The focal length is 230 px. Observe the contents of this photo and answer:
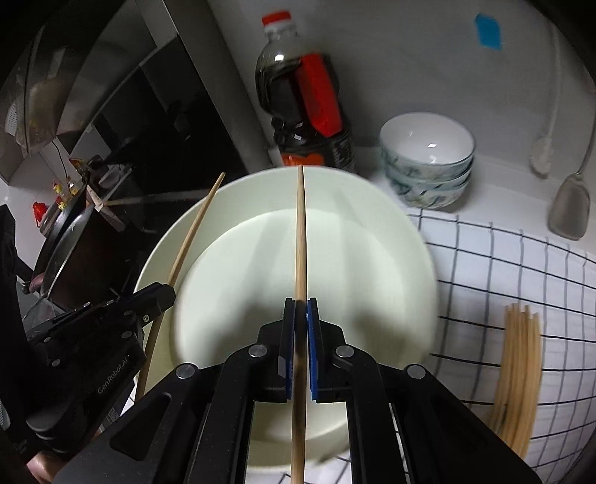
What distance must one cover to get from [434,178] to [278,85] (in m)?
0.186

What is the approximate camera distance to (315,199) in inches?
10.34

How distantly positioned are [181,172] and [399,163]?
39.2cm

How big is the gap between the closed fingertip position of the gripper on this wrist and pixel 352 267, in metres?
0.107

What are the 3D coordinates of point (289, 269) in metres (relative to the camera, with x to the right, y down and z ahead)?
(-0.010, 0.016, 0.238)

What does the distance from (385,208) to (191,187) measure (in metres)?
0.396

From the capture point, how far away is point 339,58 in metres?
0.216

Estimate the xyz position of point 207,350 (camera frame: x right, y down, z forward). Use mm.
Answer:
(-94, 100, 208)

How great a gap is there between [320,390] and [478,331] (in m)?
0.200

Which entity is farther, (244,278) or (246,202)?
(246,202)

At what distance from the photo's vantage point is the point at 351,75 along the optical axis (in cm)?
23.3

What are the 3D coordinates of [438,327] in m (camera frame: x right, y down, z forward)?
(0.134, 0.071, 0.182)

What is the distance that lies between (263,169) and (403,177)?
0.816 ft

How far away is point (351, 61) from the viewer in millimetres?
215

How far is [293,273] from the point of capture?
23.4 cm

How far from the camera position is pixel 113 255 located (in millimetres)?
283

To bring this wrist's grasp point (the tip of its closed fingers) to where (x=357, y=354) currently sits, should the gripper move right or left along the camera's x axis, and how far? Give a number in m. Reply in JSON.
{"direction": "right", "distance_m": 0.020}

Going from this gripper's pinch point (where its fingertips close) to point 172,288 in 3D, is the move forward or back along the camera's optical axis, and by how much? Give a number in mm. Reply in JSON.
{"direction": "forward", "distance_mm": 28}

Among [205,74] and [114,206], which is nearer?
[205,74]

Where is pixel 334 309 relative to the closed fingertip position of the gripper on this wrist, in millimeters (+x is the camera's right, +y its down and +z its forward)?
(31, 14, 72)

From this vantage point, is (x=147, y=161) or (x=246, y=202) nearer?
(x=246, y=202)

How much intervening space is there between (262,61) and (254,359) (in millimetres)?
269

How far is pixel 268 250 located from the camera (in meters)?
0.260

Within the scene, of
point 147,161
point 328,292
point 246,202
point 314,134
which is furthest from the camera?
point 147,161

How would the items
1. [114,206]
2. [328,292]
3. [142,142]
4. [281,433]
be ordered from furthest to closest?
[114,206] > [142,142] > [328,292] > [281,433]

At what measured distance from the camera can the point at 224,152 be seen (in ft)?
1.058

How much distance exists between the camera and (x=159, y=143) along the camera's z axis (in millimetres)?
339
